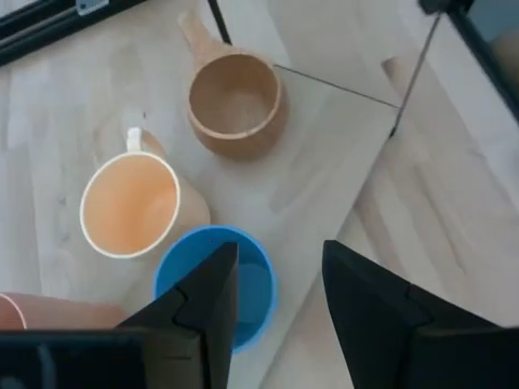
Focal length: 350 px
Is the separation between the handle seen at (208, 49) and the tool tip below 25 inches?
Yes.

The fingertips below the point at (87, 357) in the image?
No.

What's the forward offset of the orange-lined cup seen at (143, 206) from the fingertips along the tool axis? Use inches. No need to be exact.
Around 8 inches.

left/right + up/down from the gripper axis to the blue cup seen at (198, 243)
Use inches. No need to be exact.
Left by 2 inches, then down by 2 inches.

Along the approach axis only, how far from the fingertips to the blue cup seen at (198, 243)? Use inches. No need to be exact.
Around 5 inches.

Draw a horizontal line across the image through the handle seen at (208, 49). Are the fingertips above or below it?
Below.

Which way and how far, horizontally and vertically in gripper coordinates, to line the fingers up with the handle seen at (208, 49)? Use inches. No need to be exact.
Left by 2 inches, then up by 3 inches.

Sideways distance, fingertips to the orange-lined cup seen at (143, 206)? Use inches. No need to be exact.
Left by 4 inches.

